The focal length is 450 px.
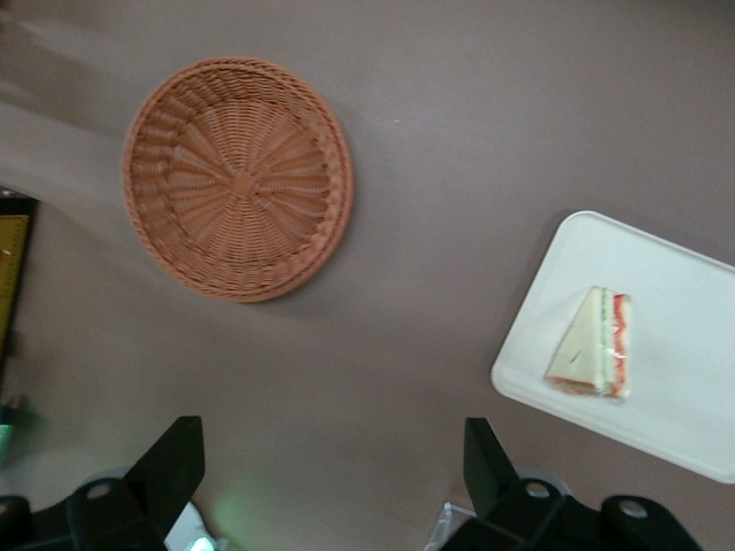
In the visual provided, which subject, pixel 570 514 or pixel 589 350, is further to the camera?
pixel 589 350

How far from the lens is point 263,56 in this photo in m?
0.56

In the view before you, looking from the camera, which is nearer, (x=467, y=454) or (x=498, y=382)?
(x=467, y=454)

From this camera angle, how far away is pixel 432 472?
0.64 metres

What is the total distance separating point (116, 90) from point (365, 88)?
1.096ft

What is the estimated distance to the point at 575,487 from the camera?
2.056 ft

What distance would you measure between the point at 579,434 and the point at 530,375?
0.11 m

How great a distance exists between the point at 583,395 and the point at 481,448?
55.3 centimetres

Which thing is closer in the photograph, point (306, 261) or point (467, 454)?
point (467, 454)

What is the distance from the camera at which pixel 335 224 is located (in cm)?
53.7

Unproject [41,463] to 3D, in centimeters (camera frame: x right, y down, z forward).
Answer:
(-51.9, 28.7, 70.0)

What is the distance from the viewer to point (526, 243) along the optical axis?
0.58 m

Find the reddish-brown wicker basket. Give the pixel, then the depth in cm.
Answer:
(237, 178), 58.0 cm

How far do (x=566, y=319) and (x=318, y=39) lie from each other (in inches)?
18.95

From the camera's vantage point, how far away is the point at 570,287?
1.901 ft

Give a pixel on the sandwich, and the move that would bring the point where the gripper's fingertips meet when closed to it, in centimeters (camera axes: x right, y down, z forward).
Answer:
[595,344], offset (27.6, 2.2, 35.7)

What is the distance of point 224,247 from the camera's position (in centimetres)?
59.8

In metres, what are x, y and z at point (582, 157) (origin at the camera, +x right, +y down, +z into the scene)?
(0.265, -0.154, 0.552)

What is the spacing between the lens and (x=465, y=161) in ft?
1.86

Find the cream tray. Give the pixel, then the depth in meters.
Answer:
(678, 390), 0.590 meters
